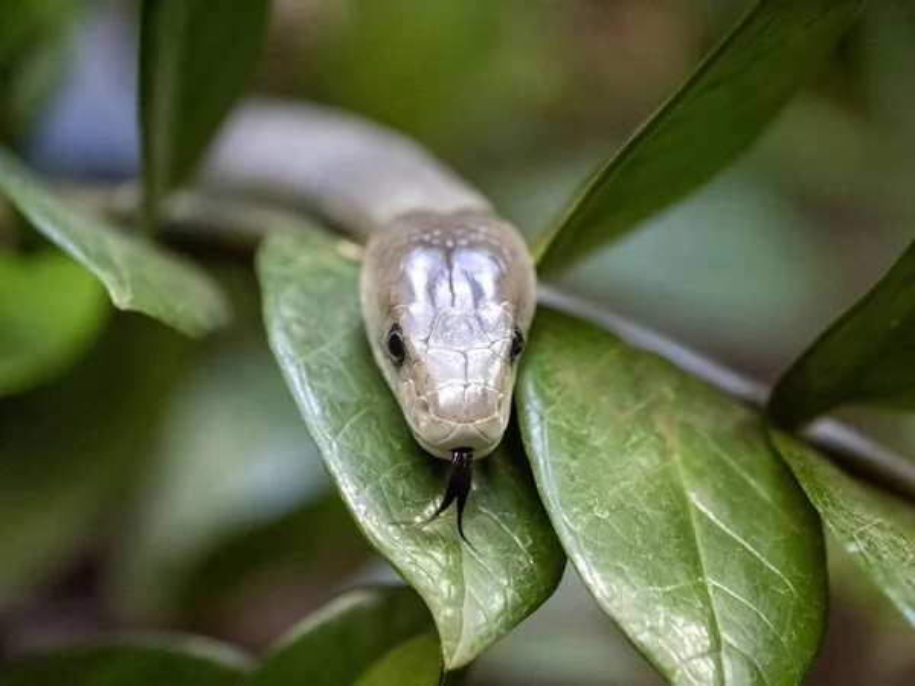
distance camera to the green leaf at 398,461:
24.1 cm.
